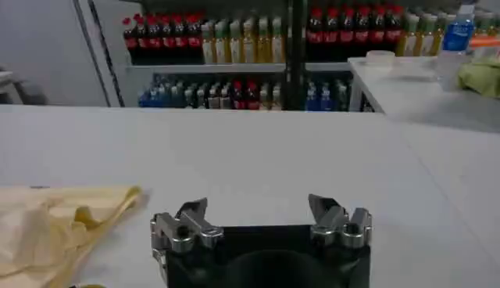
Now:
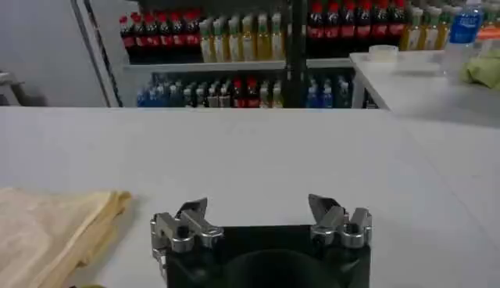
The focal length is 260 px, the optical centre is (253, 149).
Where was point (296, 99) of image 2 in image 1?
[295, 102]
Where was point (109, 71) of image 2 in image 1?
[112, 71]
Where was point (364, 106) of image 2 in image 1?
[361, 109]
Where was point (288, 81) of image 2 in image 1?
[288, 84]
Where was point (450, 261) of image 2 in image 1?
[436, 252]
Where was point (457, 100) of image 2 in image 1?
[449, 105]
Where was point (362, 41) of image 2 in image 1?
[360, 46]
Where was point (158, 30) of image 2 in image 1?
[160, 31]
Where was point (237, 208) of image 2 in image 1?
[241, 203]
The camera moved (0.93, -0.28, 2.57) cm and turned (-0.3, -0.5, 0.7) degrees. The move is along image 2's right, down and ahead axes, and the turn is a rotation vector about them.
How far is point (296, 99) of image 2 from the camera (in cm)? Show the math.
In image 1: (295, 102)
Lens distortion: small
Without the rotation = (295, 102) rotated by (0.3, 0.5, -0.7) degrees = (297, 100)
Disparity in x = 297 - 296 = 1 px, too small to triangulate
Estimated depth ≈ 130.7 cm
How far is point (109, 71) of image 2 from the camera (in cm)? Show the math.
In image 1: (112, 71)
Lens distortion: small
Without the rotation = (112, 71) rotated by (0.3, 0.5, -0.7) degrees = (114, 72)
Disparity in x = 114 - 109 = 5 px, too small to triangulate
Estimated depth ≈ 134.5 cm
